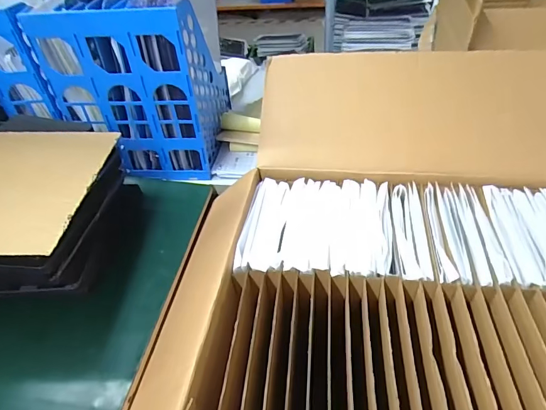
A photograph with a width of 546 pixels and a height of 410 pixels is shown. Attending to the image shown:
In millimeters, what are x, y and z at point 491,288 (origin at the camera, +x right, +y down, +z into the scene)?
(281, 107, 491)

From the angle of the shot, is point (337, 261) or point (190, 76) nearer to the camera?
point (337, 261)

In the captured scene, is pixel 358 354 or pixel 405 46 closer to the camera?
pixel 358 354

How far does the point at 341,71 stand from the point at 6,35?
563 mm

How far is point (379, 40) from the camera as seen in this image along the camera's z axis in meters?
1.661

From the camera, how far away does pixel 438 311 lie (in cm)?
48.5

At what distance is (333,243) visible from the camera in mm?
553

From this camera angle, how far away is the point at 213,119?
0.777 metres

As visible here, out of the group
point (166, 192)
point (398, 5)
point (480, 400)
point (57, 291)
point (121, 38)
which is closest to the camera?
point (480, 400)

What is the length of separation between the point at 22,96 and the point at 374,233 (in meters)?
0.651

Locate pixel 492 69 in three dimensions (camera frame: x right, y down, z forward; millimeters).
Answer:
(386, -238, 681)

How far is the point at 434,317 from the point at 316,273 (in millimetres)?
158

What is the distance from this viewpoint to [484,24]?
0.692 metres

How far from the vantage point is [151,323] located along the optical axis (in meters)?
0.529

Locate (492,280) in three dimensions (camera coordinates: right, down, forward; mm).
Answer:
(284, 98, 494)

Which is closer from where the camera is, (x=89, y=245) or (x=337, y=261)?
(x=337, y=261)

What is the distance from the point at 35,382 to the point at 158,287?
188mm

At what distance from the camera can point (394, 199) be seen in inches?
24.59

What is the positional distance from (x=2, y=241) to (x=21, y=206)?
0.055 meters

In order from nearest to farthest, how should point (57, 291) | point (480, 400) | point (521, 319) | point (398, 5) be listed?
point (480, 400) < point (521, 319) < point (57, 291) < point (398, 5)

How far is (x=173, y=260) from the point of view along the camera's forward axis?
603 millimetres

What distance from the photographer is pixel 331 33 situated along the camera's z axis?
164.6 cm

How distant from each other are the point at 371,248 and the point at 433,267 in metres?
0.085
